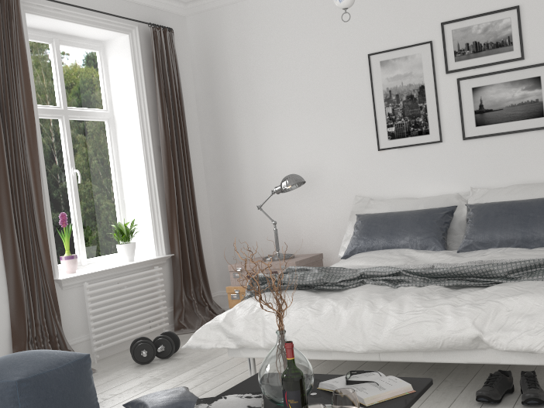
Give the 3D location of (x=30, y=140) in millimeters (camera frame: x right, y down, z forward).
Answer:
(-1669, -438, 4767)

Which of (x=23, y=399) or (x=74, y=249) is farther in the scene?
(x=74, y=249)

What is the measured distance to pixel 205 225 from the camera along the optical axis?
6.63m

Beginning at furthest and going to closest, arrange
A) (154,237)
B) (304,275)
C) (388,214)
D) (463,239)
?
(154,237) > (388,214) > (463,239) > (304,275)

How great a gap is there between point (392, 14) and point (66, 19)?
2592 millimetres

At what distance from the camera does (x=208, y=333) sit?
388cm

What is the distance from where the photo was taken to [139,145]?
599cm

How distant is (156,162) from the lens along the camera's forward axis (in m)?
6.08

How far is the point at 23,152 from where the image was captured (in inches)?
186

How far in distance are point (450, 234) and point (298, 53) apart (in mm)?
2125

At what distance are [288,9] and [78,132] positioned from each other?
6.94ft

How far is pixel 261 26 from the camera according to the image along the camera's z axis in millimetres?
6262

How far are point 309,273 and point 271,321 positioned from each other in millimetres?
520

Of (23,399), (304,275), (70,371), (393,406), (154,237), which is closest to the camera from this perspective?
(393,406)

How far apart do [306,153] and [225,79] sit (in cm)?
110

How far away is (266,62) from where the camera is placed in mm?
6265

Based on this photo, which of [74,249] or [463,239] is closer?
[463,239]

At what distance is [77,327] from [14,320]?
0.61 metres

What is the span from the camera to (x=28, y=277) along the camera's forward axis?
4658 mm

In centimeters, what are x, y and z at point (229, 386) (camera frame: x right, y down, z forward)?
(-25, 109, 407)

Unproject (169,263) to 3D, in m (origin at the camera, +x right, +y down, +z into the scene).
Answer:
(-0.91, 0.53, 6.09)

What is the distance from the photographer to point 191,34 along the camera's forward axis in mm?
6647

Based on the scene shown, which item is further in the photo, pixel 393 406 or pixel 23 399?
pixel 23 399
